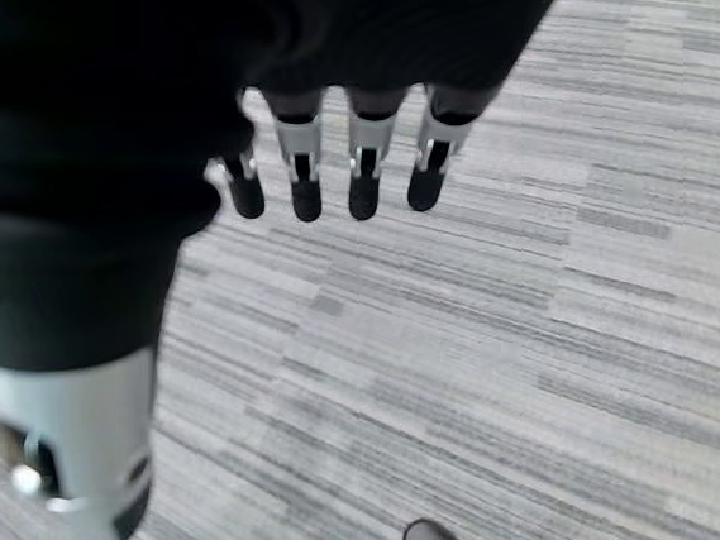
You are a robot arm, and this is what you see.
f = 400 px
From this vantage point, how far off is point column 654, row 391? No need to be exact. In camera coordinates, point column 654, row 391 has a depth of 51 centimetres.
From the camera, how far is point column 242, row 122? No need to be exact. From the viewpoint of this photo, point column 242, row 122 is 7 centimetres away.
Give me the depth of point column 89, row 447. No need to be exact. Point column 89, row 447 is at a depth of 7 centimetres.
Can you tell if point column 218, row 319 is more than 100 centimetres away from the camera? no
